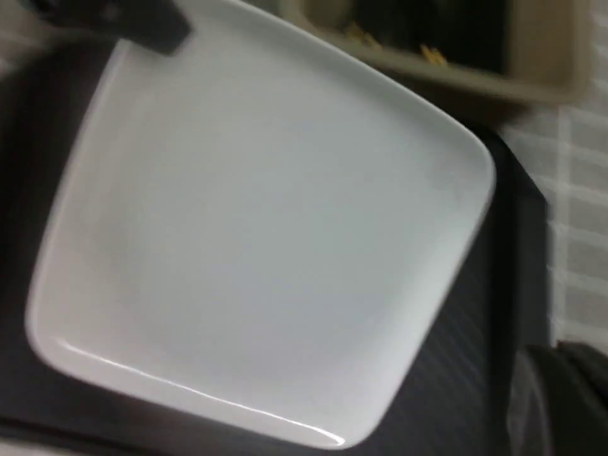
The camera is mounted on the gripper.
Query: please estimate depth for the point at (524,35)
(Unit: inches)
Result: roughly 20.0in
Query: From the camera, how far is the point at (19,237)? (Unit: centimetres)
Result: roughly 42.9cm
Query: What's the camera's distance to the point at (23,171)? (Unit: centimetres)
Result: roughly 44.5cm
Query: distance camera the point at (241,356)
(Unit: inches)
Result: roughly 14.5in
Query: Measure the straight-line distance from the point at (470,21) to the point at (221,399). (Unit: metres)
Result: roughly 0.398m
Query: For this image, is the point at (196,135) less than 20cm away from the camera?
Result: no
